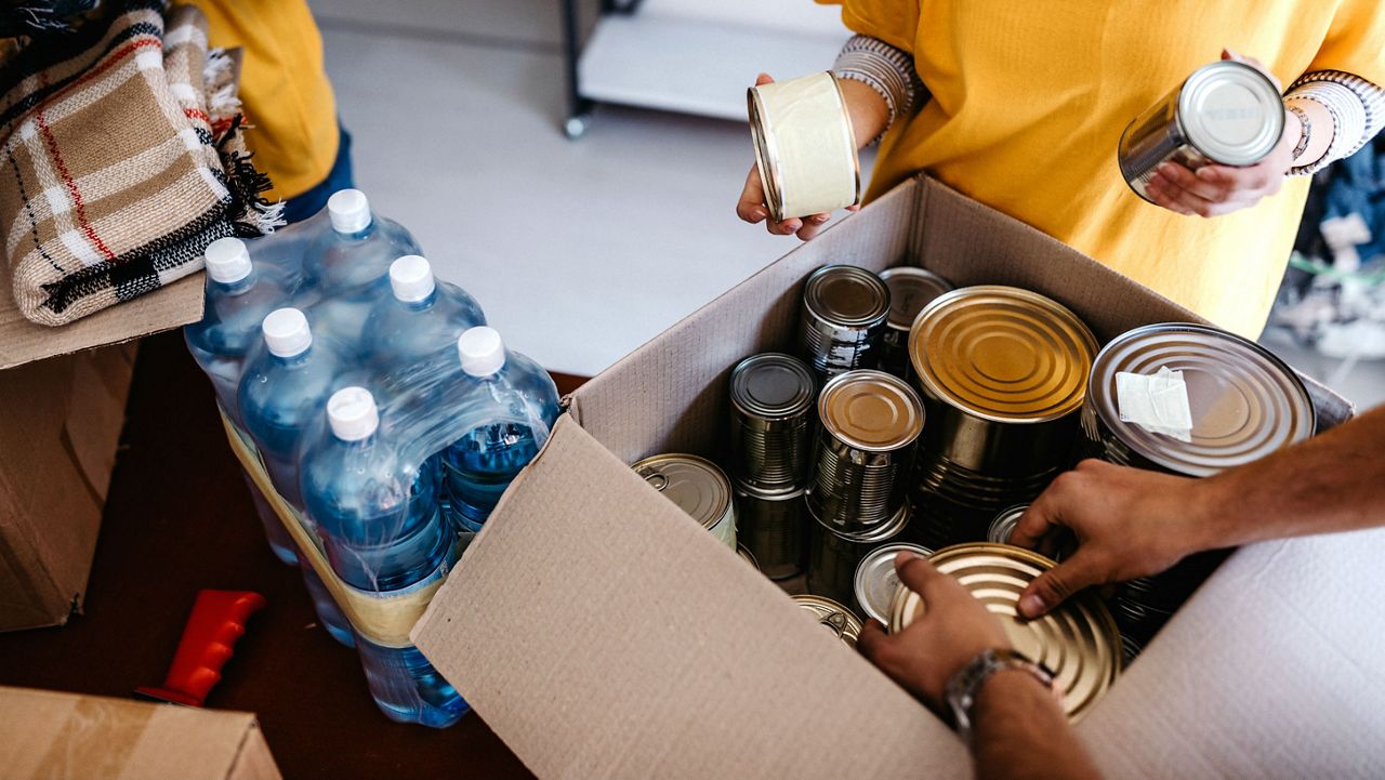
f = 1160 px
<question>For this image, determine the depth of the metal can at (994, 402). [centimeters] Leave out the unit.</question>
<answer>85.0</answer>
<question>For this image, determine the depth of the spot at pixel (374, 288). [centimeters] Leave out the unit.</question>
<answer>85.3</answer>
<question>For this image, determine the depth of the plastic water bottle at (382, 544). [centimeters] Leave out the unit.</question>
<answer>74.7</answer>
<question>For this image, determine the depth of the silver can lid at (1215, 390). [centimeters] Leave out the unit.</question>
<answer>80.6</answer>
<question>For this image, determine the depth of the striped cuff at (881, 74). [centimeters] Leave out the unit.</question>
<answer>100.2</answer>
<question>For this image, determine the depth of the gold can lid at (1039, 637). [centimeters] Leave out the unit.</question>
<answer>71.9</answer>
